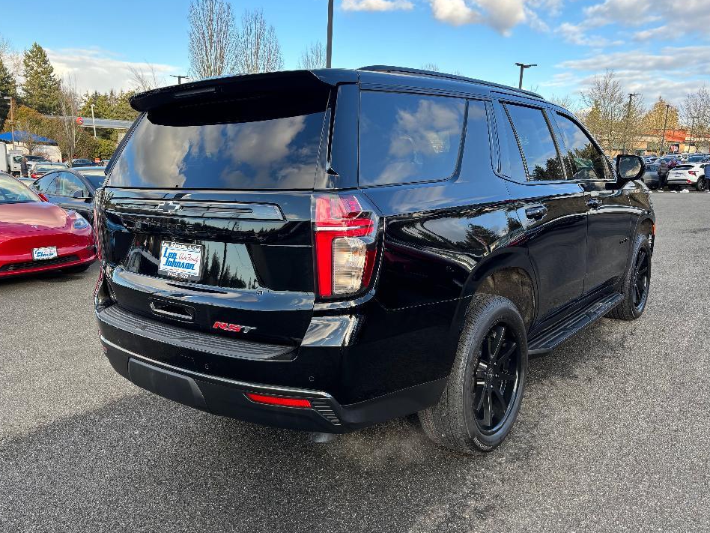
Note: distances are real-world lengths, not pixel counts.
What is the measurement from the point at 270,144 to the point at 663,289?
230 inches

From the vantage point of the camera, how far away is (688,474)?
8.86ft

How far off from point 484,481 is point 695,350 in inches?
110

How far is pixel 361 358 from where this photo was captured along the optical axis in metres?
2.14

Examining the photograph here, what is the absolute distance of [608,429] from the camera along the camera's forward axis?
3.18 metres

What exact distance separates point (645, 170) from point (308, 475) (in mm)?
3515

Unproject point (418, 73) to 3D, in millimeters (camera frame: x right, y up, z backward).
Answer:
(321, 976, -2816)

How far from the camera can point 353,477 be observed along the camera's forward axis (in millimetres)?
2718

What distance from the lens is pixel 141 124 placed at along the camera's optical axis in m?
2.90

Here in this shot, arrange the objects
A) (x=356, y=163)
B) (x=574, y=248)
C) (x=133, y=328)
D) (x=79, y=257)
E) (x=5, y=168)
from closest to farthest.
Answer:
(x=356, y=163) → (x=133, y=328) → (x=574, y=248) → (x=79, y=257) → (x=5, y=168)

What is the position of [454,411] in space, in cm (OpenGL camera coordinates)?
(47, -68, -262)

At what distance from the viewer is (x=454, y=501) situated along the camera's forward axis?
253 centimetres

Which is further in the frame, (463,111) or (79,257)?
(79,257)

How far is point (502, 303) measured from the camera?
2.86 metres

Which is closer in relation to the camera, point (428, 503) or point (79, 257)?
point (428, 503)

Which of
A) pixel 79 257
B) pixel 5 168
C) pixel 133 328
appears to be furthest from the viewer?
pixel 5 168

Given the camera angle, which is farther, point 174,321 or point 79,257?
point 79,257

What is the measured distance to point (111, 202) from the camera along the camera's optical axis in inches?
110

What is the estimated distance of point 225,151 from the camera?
7.98 feet

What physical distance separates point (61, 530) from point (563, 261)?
3.03 metres

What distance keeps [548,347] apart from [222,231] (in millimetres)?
2077

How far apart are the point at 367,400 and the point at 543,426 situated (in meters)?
1.49

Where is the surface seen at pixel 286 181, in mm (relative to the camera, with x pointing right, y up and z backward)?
(-272, 339, -2210)
